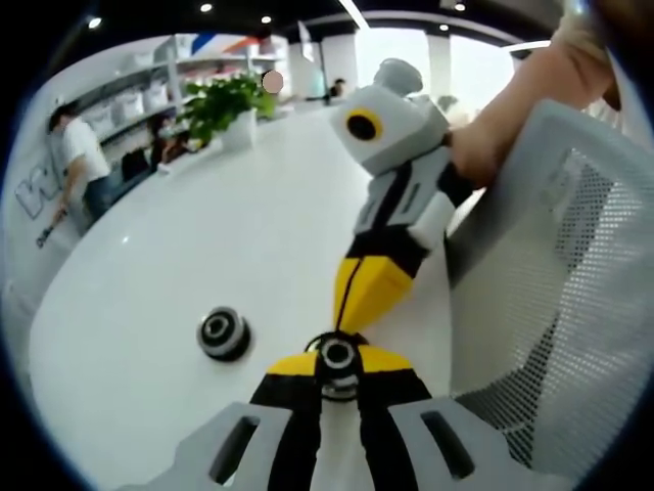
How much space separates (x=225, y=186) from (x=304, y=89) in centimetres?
496.4

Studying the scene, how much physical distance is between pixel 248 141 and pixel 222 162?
0.520ft

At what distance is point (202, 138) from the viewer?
0.58 meters

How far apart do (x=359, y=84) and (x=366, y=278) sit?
530.4cm

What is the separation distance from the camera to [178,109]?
1.42 m

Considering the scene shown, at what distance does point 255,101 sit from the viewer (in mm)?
554

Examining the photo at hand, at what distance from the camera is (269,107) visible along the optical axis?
62.3 centimetres

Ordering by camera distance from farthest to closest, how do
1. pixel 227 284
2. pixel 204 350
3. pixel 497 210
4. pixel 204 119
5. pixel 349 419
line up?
pixel 204 119 → pixel 227 284 → pixel 497 210 → pixel 204 350 → pixel 349 419

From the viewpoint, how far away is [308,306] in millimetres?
172

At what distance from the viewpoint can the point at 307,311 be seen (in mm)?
168

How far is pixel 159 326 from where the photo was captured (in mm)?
161

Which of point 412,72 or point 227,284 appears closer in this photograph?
point 412,72

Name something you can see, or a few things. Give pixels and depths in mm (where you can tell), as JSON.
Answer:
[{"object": "mesh chair", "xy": [572, 296]}, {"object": "small metal wheel", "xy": [337, 355], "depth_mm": 123}]

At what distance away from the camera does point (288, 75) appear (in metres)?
3.47

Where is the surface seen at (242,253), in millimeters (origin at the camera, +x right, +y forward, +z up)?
(-102, 231, -2)

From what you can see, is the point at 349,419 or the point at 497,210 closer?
the point at 349,419

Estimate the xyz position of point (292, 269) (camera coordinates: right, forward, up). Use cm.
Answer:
(-3.9, 20.4, -1.7)

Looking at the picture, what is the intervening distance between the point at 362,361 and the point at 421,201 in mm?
91
